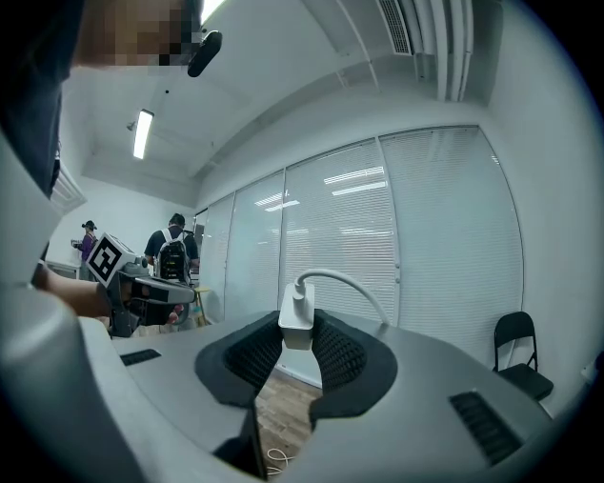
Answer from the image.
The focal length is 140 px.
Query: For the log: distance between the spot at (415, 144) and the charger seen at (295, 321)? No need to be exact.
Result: Straight line: 5 feet.
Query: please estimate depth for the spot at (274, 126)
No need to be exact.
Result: Close to 7 feet.
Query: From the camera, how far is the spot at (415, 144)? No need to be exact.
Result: The spot at (415, 144) sits about 3 feet away.
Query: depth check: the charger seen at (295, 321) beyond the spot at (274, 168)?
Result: no
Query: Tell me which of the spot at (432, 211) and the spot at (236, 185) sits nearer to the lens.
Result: The spot at (432, 211), by the look of it.
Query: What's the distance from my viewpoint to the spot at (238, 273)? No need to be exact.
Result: The depth is 6 feet.
